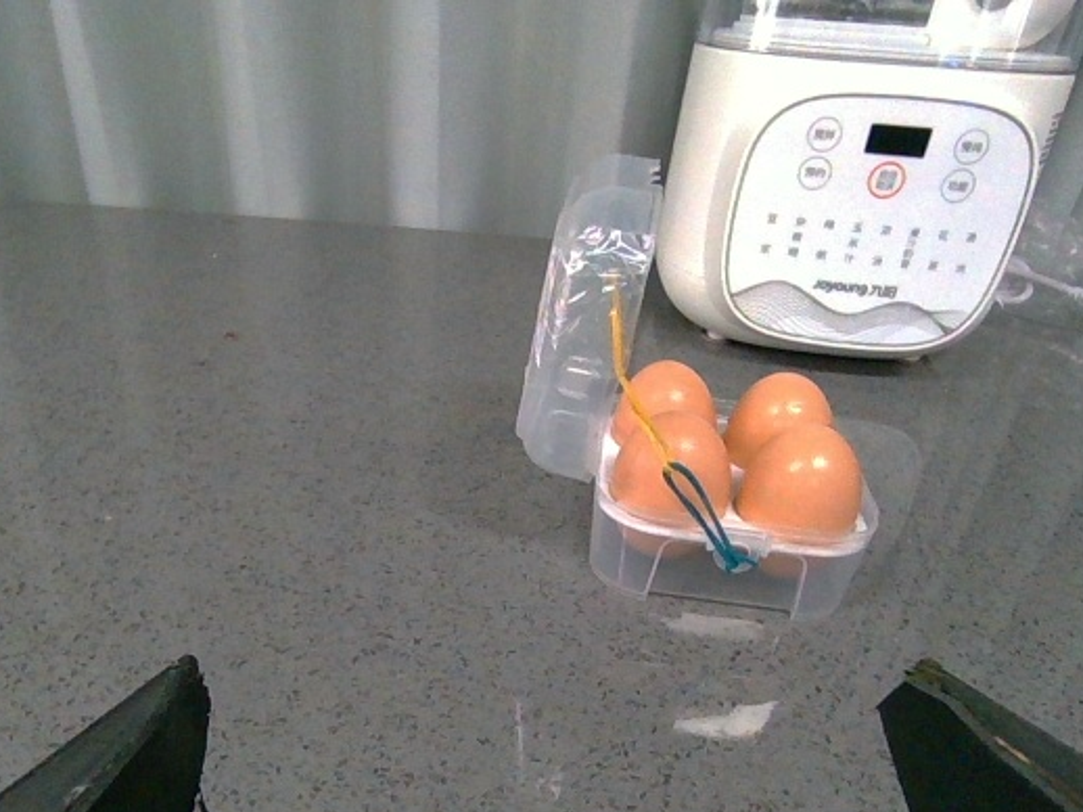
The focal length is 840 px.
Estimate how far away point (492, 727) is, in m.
0.25
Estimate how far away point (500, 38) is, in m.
0.67
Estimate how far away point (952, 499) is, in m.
0.39
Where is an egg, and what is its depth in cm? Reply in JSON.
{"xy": [799, 492], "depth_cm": 28.5}
